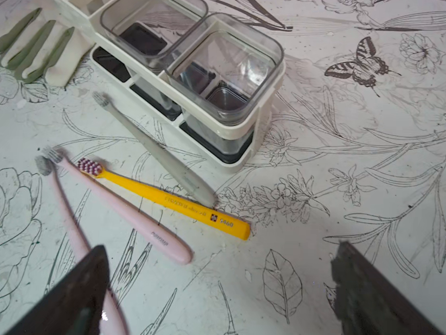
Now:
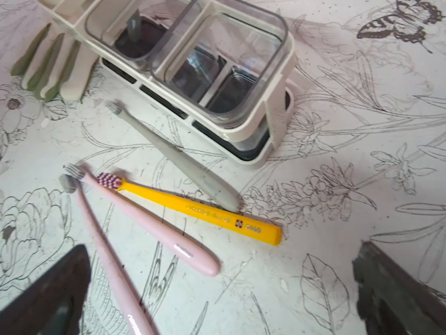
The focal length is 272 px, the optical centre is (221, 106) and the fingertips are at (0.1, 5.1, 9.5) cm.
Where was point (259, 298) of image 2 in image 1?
[225, 287]
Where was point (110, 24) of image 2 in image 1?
[119, 23]
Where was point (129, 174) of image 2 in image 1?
[108, 164]
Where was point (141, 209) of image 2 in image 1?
[118, 197]
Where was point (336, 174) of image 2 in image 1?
[299, 184]
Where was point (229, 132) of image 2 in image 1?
[228, 129]
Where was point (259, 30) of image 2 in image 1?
[258, 52]
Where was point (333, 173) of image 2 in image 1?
[297, 182]
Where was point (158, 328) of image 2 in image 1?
[125, 313]
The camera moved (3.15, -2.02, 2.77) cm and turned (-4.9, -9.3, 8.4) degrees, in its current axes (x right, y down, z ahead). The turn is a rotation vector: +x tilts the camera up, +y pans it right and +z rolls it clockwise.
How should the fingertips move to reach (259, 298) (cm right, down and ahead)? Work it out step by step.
In image 1: (225, 287)
Lens distortion: small
Without the rotation = (225, 287) rotated by (4.9, 9.3, -8.4) degrees = (292, 253)
Shift in y = 253 - 298 = -45 px
Pixels from centre = 253 - 106 = 147 px
Depth = (focal length × move down - pixels from centre × move ahead) / shift = (272 × (-2.02) - 147 × 2.77) / (-45) = (-549.44 - 407.19) / (-45) = -956.63 / (-45) = 21.3 cm
Right of the camera ≈ 2.9 cm
Down from the camera ≈ 14.1 cm
From the fingertips = (right, down, depth) - fingertips = (2.9, 14.1, 21.3) - (0.1, 5.1, 9.5) = (2.8, 9.0, 11.8) cm
Would the fingertips close on that exact spot? no
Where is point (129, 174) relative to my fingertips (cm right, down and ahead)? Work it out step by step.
In image 1: (108, 164)
Lens distortion: small
Without the rotation = (108, 164) rotated by (4.9, 9.3, -8.4) degrees = (165, 150)
Shift in x = 165 - 129 = 36 px
Pixels from centre = 165 - 221 = -56 px
Depth = (focal length × move right - pixels from centre × move ahead) / shift = (272 × 3.15 - (-56) × 2.77) / 36 = (856.8 - (-155.12)) / 36 = 1011.92 / 36 = 28.1 cm
Right of the camera ≈ -9.6 cm
Down from the camera ≈ 6.6 cm
From the fingertips = (right, down, depth) - fingertips = (-9.6, 6.6, 28.1) - (0.1, 5.1, 9.5) = (-9.7, 1.5, 18.6) cm
Would the fingertips close on that exact spot? no
